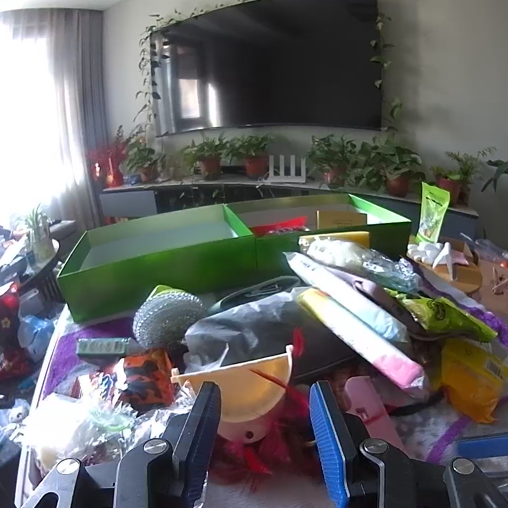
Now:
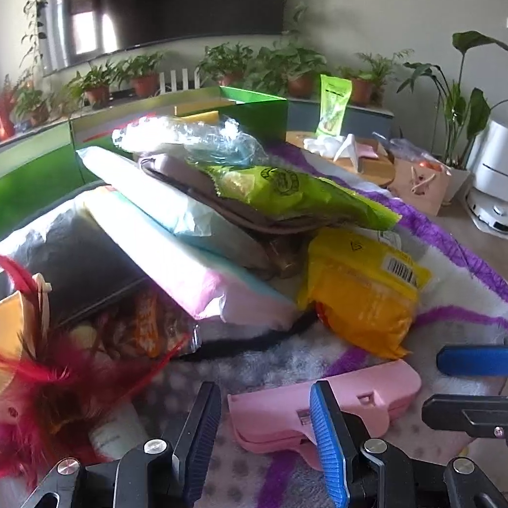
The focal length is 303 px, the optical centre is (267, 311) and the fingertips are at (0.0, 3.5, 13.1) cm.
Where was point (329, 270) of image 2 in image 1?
[454, 366]
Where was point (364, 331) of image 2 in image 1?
[472, 404]
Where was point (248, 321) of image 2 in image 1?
[418, 393]
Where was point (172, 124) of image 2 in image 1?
[353, 248]
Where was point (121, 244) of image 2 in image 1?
[341, 336]
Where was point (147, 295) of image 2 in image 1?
[343, 371]
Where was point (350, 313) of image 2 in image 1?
[465, 393]
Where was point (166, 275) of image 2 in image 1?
[385, 362]
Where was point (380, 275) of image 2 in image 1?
[483, 371]
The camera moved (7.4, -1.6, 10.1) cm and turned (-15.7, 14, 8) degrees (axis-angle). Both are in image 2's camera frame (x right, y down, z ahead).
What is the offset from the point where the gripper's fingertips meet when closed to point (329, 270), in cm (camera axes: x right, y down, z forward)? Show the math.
Match in image 1: (454, 366)
Lens distortion: too large to triangulate
Depth by eye ≈ 17.1 cm
Right of the camera = (x - centre x) · depth / focal length = (329 - 267) · 17.1 / 303 = 3.5 cm
Down from the camera = (y - centre y) · depth / focal length = (270 - 311) · 17.1 / 303 = -2.3 cm
Offset = (right, down, depth) - fingertips = (3.5, -2.3, 17.1) - (0.0, 3.5, 13.1) = (3.5, -5.8, 4.0) cm
Between the fingers? no
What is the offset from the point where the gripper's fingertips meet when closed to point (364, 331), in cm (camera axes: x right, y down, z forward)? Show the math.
Match in image 1: (472, 404)
Lens distortion: too large to triangulate
Depth by eye ≈ 15.8 cm
Right of the camera ≈ 5.3 cm
Down from the camera ≈ 1.1 cm
Offset = (right, down, depth) - fingertips = (5.3, 1.1, 15.8) - (0.0, 3.5, 13.1) = (5.3, -2.4, 2.7) cm
Between the fingers? no
